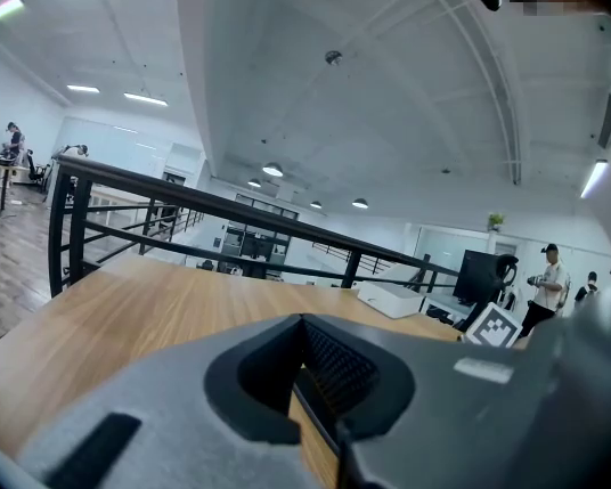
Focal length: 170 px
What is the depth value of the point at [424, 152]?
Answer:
About 356.6 centimeters.
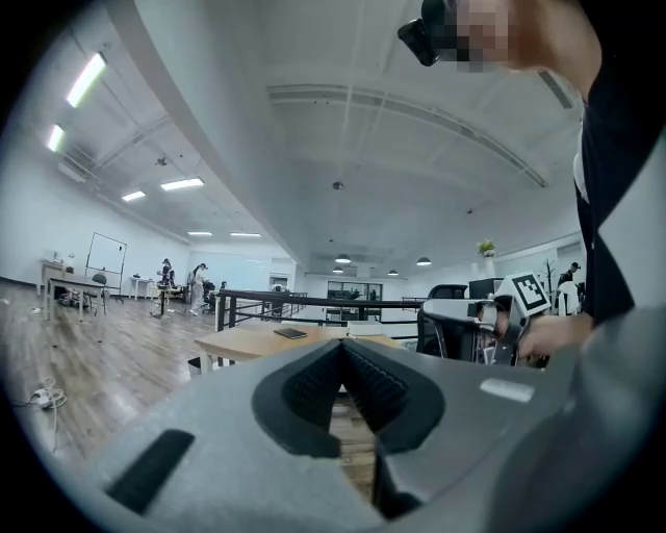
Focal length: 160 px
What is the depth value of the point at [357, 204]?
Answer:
About 461.2 centimeters.
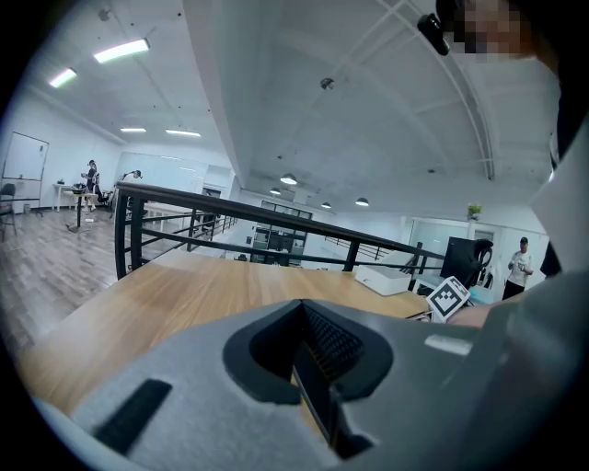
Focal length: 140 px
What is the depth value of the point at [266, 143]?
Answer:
About 454.6 centimeters.
